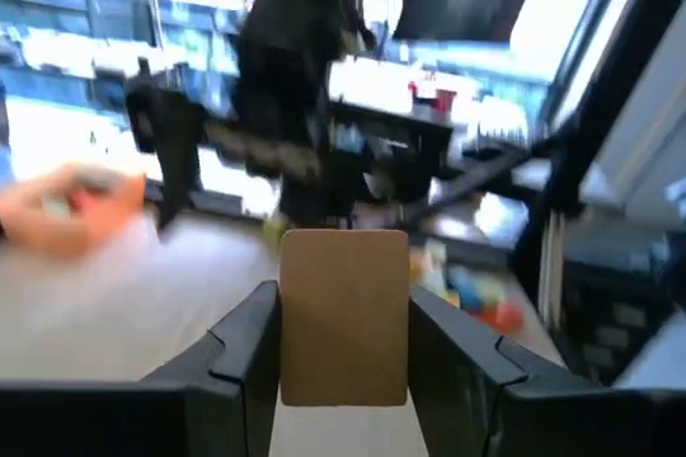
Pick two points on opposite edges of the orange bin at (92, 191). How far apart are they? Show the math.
Physical size ≈ 18.7 cm
Edge pixels: (6, 235), (143, 185)
Apparent size = √((143 - 6)² + (235 - 185)²) = 146 px
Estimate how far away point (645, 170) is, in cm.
230.1
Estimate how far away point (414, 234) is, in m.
0.666
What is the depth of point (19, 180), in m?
0.540
